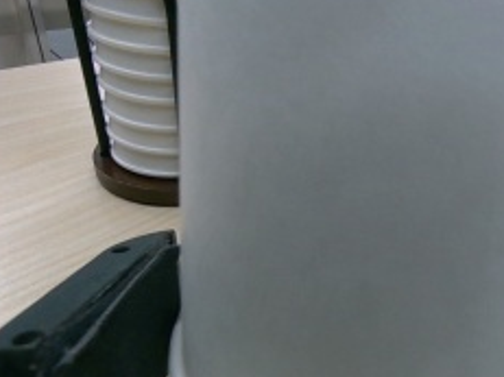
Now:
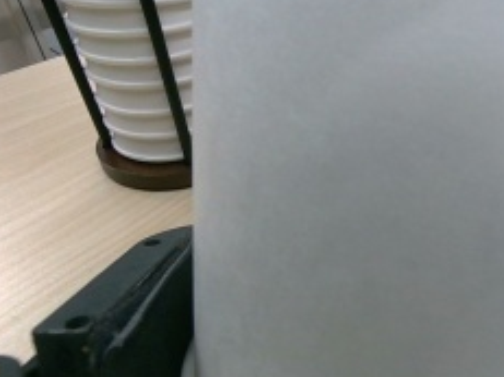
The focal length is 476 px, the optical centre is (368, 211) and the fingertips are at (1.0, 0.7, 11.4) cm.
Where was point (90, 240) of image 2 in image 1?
[75, 246]
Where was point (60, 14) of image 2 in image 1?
[83, 21]
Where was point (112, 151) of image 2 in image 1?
[109, 159]
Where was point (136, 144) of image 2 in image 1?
[136, 157]
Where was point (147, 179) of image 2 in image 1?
[141, 192]
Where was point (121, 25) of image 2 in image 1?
[143, 40]
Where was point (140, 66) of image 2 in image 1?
[155, 82]
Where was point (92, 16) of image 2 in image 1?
[116, 28]
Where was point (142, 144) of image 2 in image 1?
[143, 158]
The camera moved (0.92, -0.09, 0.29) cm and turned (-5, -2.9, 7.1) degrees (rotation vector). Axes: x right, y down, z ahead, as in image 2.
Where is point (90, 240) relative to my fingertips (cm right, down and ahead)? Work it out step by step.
Same point in image 1: (75, 246)
Lens distortion: small
Corrected for the turn = (75, 246) rotated by (5, 2.9, -7.1) degrees = (112, 237)
Shift in x = 112 - 90 = 22 px
Pixels from centre = 112 - 368 = -256 px
Depth = (focal length * move right - pixels from centre * move ahead) / shift = (476 * 0.92 - (-256) * 0.29) / 22 = (437.92 - (-74.24)) / 22 = 512.16 / 22 = 23.3 cm
Right of the camera = (x - centre x) * depth / focal length = (90 - 368) * 23.3 / 476 = -13.6 cm
Down from the camera = (y - centre y) * depth / focal length = (240 - 211) * 23.3 / 476 = 1.4 cm
Offset = (right, down, depth) - fingertips = (-13.6, 1.4, 23.3) - (1.0, 0.7, 11.4) = (-14.6, 0.7, 11.9) cm
Between the fingers? no
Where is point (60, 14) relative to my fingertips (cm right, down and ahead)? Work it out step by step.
Same point in image 1: (83, 21)
Lens distortion: small
Corrected for the turn = (83, 21) rotated by (5, 2.9, -7.1) degrees = (82, 14)
Shift in x = 82 - 60 = 22 px
Pixels from centre = 82 - 368 = -286 px
Depth = (focal length * move right - pixels from centre * move ahead) / shift = (476 * 0.92 - (-286) * 0.29) / 22 = (437.92 - (-82.94)) / 22 = 520.86 / 22 = 23.7 cm
Right of the camera ~ -15.6 cm
Down from the camera ~ -10.0 cm
Offset = (right, down, depth) - fingertips = (-15.6, -10.0, 23.7) - (1.0, 0.7, 11.4) = (-16.6, -10.7, 12.3) cm
Between the fingers? no
